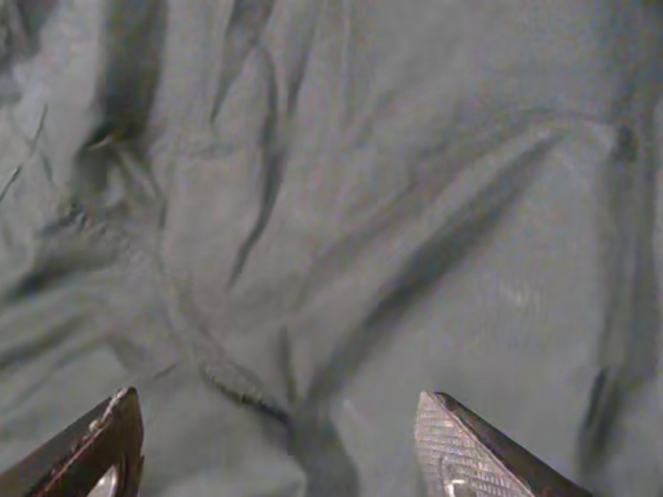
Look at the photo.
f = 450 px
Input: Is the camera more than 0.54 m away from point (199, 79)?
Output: Nope
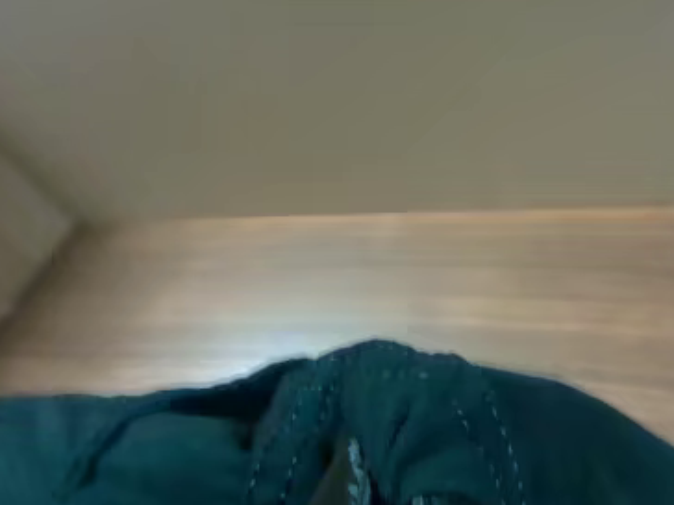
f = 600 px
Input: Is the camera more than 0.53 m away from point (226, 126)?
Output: Yep
